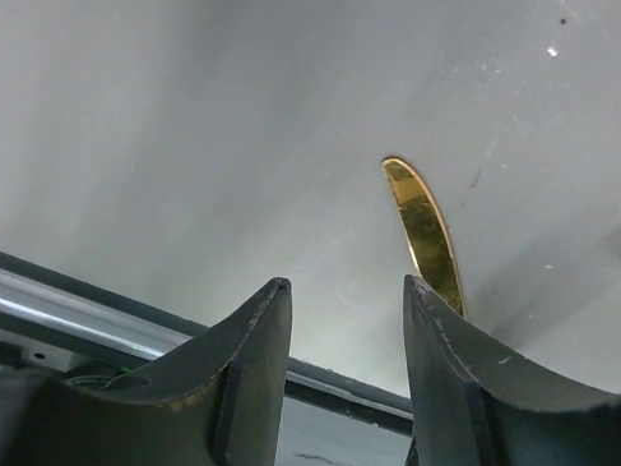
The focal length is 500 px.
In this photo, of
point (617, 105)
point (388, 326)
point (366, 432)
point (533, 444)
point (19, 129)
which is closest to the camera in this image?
point (533, 444)

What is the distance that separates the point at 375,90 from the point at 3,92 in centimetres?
15.2

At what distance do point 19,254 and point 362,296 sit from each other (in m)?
0.18

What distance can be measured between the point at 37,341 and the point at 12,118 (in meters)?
0.15

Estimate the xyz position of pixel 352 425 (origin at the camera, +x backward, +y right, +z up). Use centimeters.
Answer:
(-36.9, 3.1, -14.3)

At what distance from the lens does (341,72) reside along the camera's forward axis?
0.20 meters

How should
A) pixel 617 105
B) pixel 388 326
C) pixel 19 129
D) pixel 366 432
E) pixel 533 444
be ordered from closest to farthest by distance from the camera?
pixel 533 444 → pixel 617 105 → pixel 19 129 → pixel 388 326 → pixel 366 432

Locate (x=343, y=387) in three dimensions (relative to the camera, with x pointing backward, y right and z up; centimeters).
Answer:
(-35.3, 2.4, -10.9)

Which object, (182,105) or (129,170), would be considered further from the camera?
(129,170)

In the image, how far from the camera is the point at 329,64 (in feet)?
0.64

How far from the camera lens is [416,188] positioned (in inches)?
9.07

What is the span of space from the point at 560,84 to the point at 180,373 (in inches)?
7.30

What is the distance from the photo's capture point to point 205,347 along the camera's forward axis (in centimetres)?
9.3

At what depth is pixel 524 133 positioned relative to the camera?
8.22 inches

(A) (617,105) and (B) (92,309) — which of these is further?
(B) (92,309)

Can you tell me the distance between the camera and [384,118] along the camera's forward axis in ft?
0.68

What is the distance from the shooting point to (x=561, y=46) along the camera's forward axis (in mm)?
184

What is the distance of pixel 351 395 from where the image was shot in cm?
36.2

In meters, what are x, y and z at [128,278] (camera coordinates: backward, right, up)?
(-0.279, -0.099, -0.025)

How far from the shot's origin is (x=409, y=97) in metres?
0.20

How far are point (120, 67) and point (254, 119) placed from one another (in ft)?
0.18

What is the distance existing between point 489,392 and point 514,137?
0.17 metres

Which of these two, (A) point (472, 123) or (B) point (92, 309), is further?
(B) point (92, 309)
